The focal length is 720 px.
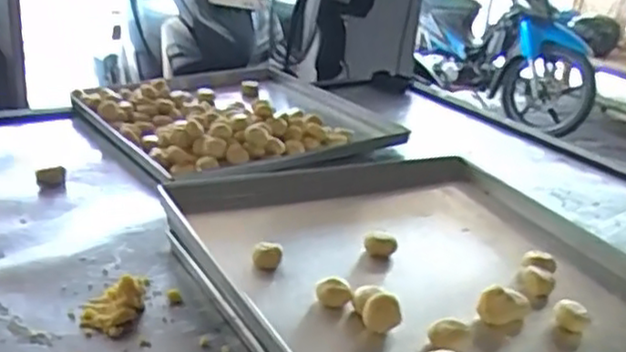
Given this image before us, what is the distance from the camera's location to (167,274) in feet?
2.850

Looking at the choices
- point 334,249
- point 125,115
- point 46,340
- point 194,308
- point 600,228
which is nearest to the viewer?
point 46,340

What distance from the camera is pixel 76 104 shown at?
134.9 cm

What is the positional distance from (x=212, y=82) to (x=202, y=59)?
2.941 feet

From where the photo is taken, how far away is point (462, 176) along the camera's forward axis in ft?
3.526

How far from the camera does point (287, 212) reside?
97.3 centimetres

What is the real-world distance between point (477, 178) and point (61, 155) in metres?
0.737

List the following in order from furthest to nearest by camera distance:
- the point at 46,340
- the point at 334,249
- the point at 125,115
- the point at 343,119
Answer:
the point at 343,119 → the point at 125,115 → the point at 334,249 → the point at 46,340

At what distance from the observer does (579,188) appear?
1.234m

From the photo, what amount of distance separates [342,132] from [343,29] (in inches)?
21.83

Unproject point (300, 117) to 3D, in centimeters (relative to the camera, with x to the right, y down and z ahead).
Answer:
(-2.5, -10.6, 132.2)

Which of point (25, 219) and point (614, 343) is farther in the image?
point (25, 219)

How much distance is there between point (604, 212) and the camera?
1167 mm

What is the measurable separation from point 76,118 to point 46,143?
7.3 cm

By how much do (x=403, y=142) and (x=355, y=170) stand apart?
28.0 centimetres

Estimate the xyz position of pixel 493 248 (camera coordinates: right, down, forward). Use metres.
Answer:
(0.222, 0.091, 0.912)

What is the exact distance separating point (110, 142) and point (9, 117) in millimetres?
222

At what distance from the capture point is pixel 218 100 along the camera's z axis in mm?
1477

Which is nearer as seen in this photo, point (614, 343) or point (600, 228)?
point (614, 343)

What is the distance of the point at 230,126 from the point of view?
3.854 ft

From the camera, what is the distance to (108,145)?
4.133 ft

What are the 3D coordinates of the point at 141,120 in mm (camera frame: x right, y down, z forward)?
(-312, -101, 1294)

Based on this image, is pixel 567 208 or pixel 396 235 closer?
pixel 396 235
